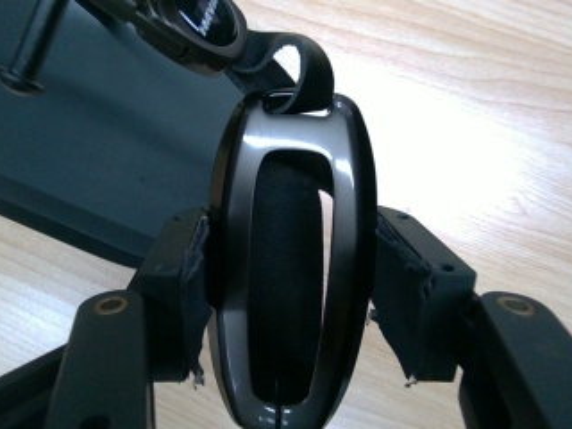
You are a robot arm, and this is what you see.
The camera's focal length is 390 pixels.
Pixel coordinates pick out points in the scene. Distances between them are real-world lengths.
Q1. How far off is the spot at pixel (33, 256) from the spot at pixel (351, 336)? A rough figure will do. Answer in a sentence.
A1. Measured point to point, the spot at pixel (351, 336) and the spot at pixel (33, 256) are 25 centimetres apart.

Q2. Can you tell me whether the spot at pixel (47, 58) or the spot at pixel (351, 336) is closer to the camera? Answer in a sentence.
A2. In the comparison between the spot at pixel (47, 58) and the spot at pixel (351, 336), the closer to the camera is the spot at pixel (351, 336).

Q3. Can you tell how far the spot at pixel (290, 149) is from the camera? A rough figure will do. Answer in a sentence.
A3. Along the camera's viewing axis, the spot at pixel (290, 149) is 9 centimetres out.

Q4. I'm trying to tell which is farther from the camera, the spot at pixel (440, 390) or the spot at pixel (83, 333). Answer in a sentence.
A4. For the spot at pixel (440, 390) versus the spot at pixel (83, 333), the deeper object is the spot at pixel (440, 390).

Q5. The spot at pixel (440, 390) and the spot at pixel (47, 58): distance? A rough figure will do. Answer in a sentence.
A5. The direct distance between the spot at pixel (440, 390) and the spot at pixel (47, 58) works out to 34 centimetres.

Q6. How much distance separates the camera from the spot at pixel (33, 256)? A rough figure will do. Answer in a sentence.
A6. The depth of the spot at pixel (33, 256) is 26 centimetres.

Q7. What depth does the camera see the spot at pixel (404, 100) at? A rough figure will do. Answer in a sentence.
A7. The range from the camera to the spot at pixel (404, 100) is 25 centimetres.

